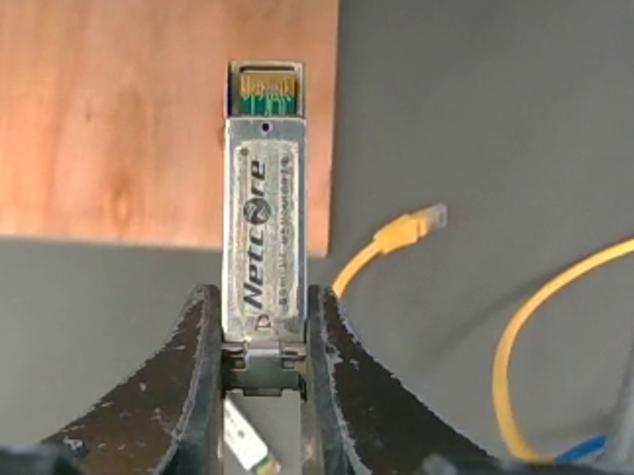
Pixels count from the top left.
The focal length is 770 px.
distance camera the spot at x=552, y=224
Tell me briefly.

0.426m, roughly.

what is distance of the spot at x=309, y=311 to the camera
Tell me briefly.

Roughly 0.126m from the viewpoint.

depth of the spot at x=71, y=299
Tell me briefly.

Roughly 0.392m.

